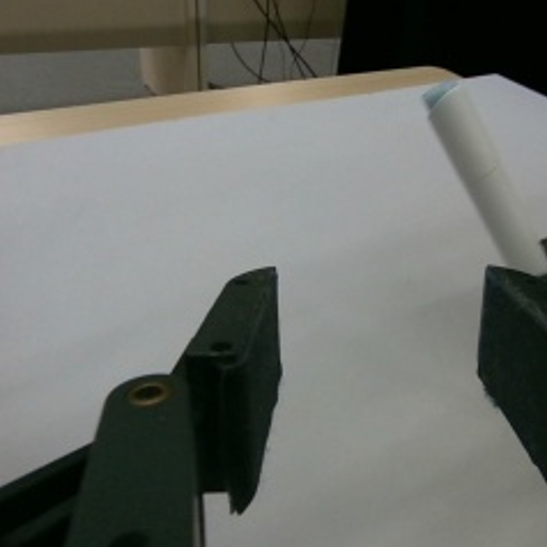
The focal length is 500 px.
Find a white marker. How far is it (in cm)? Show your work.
Pixel: (453, 116)
Endpoints: (469, 191), (504, 173)
Apparent size = sqrt((504 - 469)**2 + (191 - 173)**2) = 39 px
Actual size ~ 1.1 cm
Depth = focal length * actual size / apparent size = 500 * 1.1 / 39 = 14.1 cm
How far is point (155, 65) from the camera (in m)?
1.924
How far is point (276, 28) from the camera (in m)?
1.649
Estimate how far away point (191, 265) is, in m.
0.271
